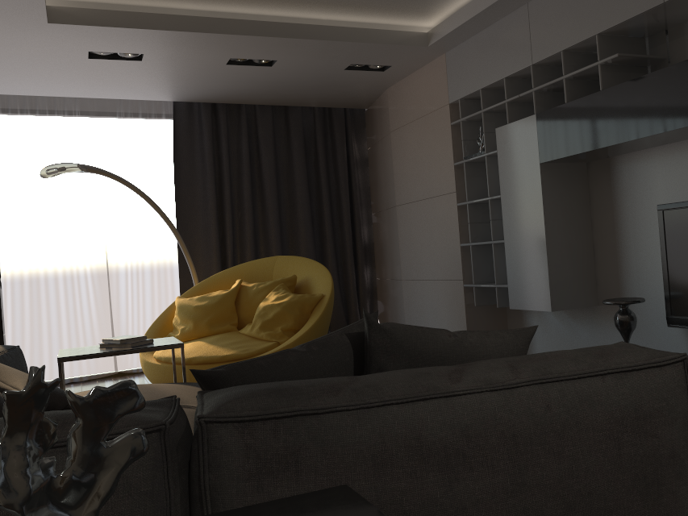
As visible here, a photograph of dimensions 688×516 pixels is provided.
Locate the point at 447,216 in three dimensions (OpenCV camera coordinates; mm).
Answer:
(838, -337, 5699)

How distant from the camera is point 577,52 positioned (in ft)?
13.8

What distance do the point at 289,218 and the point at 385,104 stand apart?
1546mm

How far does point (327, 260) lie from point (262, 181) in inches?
41.5

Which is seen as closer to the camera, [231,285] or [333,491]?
[333,491]

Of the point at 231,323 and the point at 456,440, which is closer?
the point at 456,440

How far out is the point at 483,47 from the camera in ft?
16.4

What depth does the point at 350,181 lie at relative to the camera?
298 inches

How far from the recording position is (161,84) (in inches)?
238

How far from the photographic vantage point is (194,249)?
6874 mm

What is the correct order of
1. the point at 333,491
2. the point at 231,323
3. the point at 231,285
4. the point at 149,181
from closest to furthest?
the point at 333,491
the point at 231,323
the point at 231,285
the point at 149,181

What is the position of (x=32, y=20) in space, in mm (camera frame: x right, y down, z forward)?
(-1844, -1418, 4408)

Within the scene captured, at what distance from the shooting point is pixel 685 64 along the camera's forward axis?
3293 mm

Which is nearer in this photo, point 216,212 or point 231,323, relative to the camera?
point 231,323

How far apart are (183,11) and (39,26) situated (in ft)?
2.91

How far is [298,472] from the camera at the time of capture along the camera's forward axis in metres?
1.31

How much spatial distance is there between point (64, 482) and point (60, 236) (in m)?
6.33

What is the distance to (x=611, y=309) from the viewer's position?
448 cm

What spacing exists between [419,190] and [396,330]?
4.57 m

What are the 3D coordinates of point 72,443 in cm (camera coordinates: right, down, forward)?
(-31, 21, 85)

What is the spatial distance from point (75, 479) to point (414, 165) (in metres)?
5.54

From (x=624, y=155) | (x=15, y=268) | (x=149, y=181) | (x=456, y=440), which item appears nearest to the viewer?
(x=456, y=440)

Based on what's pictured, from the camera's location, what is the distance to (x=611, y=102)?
3800 mm
